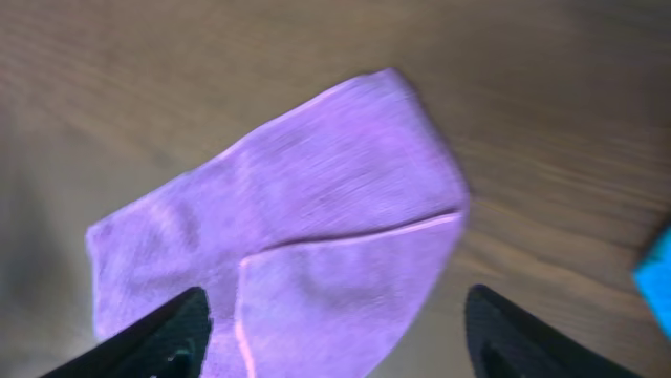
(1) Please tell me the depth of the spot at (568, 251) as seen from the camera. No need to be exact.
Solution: 0.24 meters
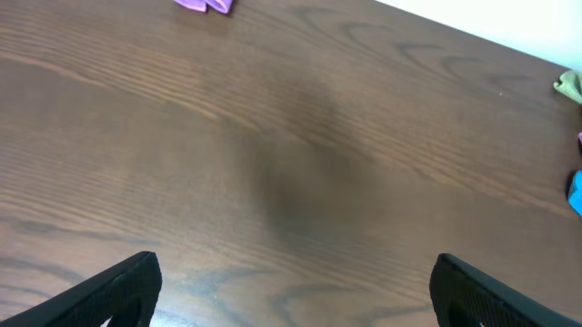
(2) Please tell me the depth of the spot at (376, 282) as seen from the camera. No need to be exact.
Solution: 0.39 meters
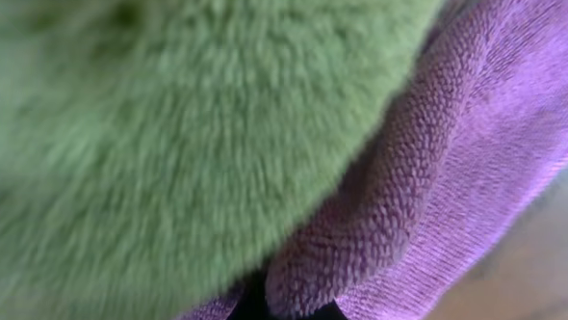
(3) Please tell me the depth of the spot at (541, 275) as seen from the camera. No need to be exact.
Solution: 0.15 meters
